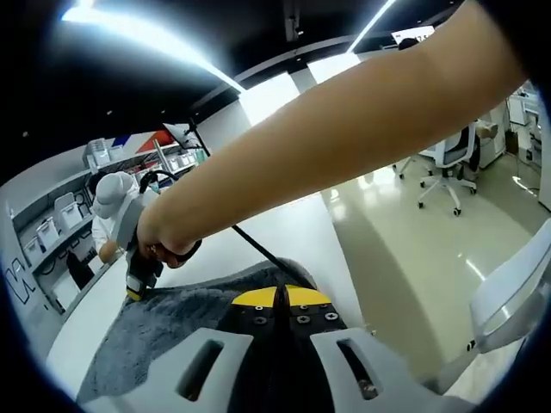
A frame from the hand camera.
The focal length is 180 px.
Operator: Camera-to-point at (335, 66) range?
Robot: 3.55 m
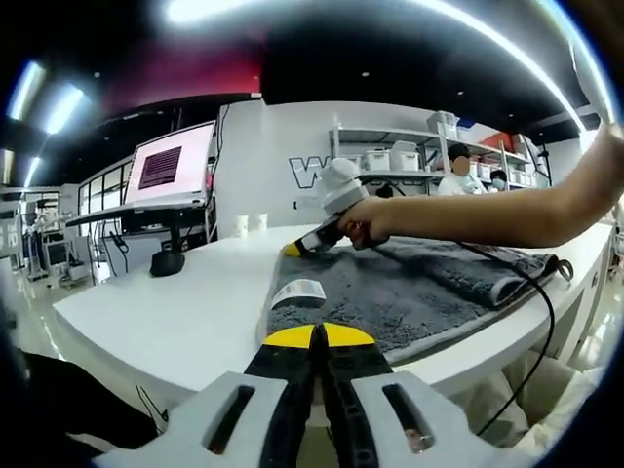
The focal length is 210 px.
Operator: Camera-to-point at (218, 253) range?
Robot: 0.44 m
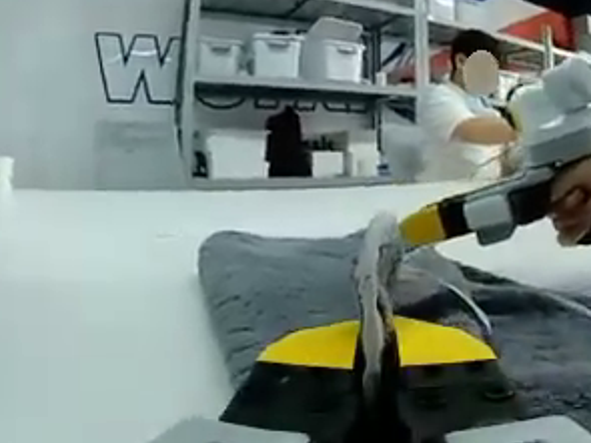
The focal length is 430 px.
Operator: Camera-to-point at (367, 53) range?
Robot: 3.05 m
